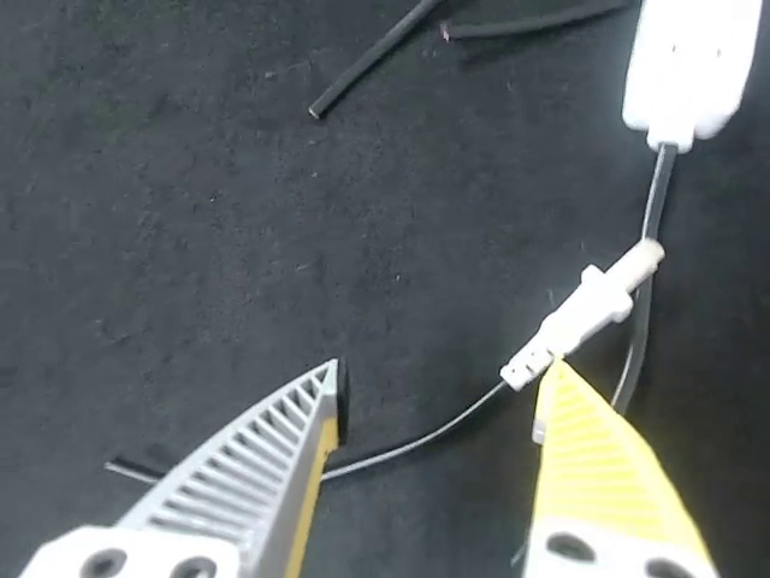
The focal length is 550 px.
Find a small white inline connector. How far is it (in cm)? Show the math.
Location: (584, 316)
Endpoints: (534, 378), (651, 238)
Size in pixels = √((651 − 534)² + (378 − 238)²) = 182 px
Physical size ≈ 5.0 cm
Depth = focal length × physical size ÷ size in pixels = 550 × 5.0 ÷ 182 = 15.1 cm
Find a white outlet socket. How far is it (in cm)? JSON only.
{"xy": [683, 60], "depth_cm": 15.7}
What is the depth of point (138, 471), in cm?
17.3
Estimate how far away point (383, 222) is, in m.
0.180
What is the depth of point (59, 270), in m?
0.199
